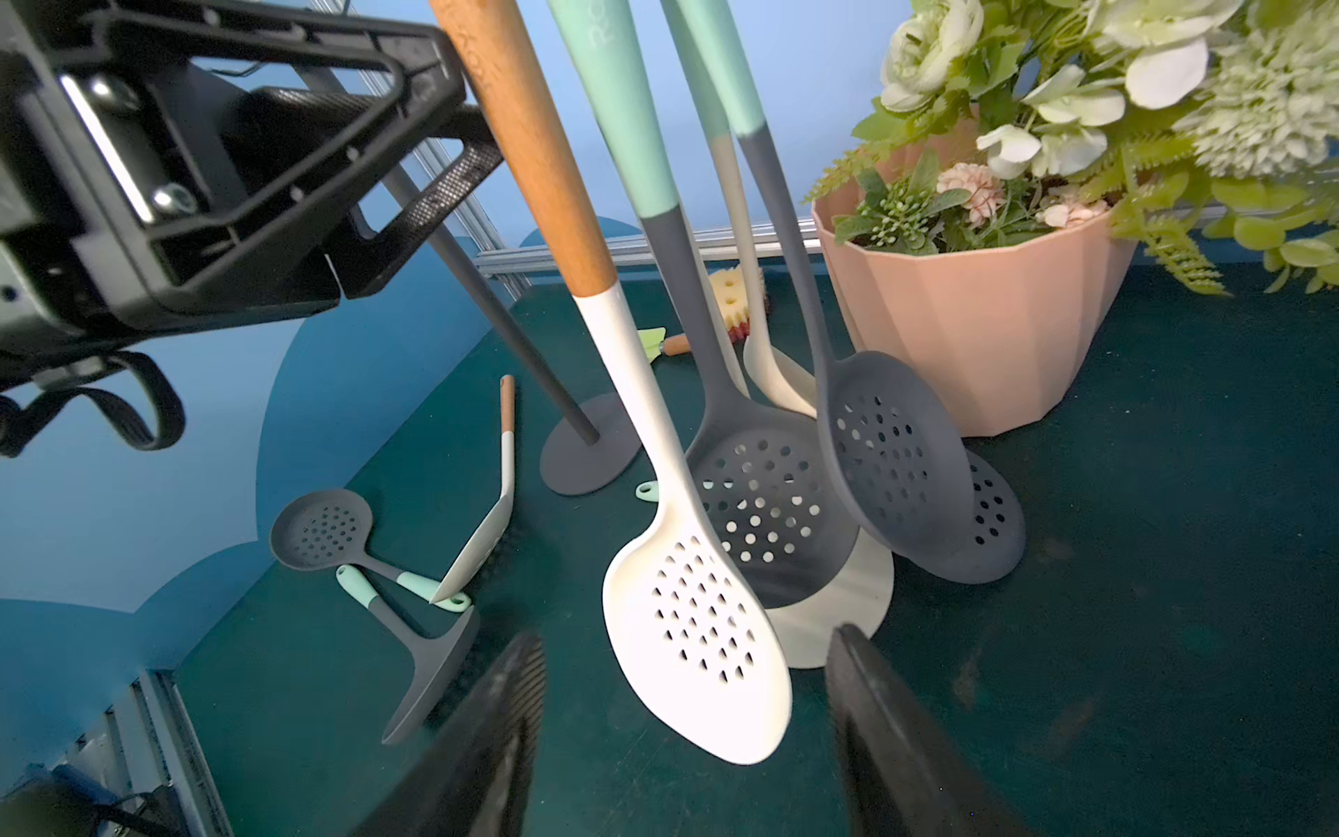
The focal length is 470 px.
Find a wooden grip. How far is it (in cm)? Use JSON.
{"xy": [485, 27], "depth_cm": 12.1}
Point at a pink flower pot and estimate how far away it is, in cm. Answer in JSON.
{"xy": [992, 318], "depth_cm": 28.1}
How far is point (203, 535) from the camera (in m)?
0.605
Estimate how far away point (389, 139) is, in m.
0.117
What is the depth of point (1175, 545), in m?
0.289
